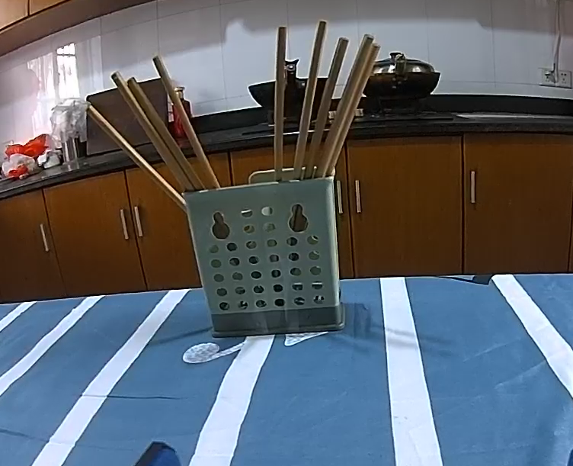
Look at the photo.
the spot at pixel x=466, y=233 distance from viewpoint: 59.4 in.
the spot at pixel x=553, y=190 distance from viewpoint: 56.3 in.
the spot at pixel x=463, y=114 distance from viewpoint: 74.5 in.
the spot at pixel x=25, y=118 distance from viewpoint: 85.4 in.
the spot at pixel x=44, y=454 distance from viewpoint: 11.5 in.
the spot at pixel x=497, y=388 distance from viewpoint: 11.9 in.
